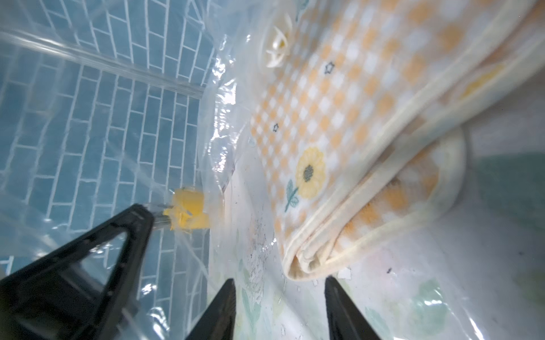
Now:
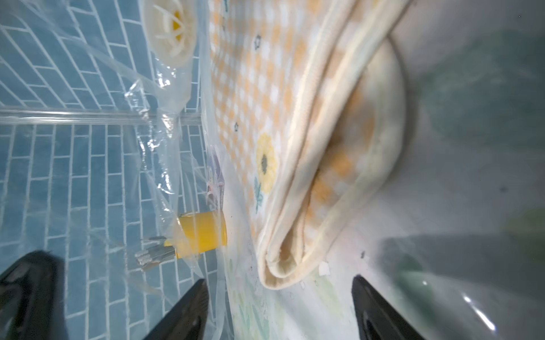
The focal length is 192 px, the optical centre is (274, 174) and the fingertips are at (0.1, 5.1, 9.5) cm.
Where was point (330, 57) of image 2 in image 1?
[413, 120]
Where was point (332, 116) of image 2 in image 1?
[400, 163]
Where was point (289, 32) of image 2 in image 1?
[373, 80]
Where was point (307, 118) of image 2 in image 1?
[378, 157]
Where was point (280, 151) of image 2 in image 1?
[334, 170]
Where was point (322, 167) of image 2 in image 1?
[376, 197]
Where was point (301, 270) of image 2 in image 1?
[322, 270]
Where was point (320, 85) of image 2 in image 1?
[397, 137]
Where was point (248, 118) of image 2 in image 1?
[296, 126]
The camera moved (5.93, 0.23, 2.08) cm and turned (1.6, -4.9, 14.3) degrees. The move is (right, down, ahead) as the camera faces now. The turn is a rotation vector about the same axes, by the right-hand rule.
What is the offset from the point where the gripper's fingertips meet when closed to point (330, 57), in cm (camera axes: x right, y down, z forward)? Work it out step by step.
Match in image 1: (413, 120)
Lens distortion: small
With the camera's turn undone = (413, 120) rotated by (-1.6, 4.9, -14.3) degrees = (419, 86)
Disparity in x = 419 - 330 = 89 px
Pixels from centre = 419 - 274 = 145 px
Depth = (focal length * move right - pixels from centre * move ahead) / disparity = (192 * 5.93 - 145 * 2.08) / 89 = (1138.56 - 301.6) / 89 = 836.96 / 89 = 9.4 cm
Right of the camera ~ 2.8 cm
Down from the camera ~ -5.4 cm
From the fingertips = (right, down, depth) - fingertips = (2.8, -5.4, 9.4) - (0.1, 5.1, 9.5) = (2.7, -10.5, -0.1) cm
Between the fingers? no
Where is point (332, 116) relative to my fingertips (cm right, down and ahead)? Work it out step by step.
Match in image 1: (400, 163)
Lens distortion: small
With the camera's turn undone = (400, 163) rotated by (-1.6, 4.9, -14.3) degrees = (418, 133)
Disparity in x = 418 - 332 = 86 px
Pixels from centre = 418 - 274 = 144 px
Depth = (focal length * move right - pixels from centre * move ahead) / disparity = (192 * 5.93 - 144 * 2.08) / 86 = (1138.56 - 299.52) / 86 = 839.04 / 86 = 9.8 cm
Right of the camera ~ 3.0 cm
Down from the camera ~ -2.8 cm
From the fingertips = (right, down, depth) - fingertips = (3.0, -2.8, 9.8) - (0.1, 5.1, 9.5) = (2.9, -7.9, 0.3) cm
Between the fingers? no
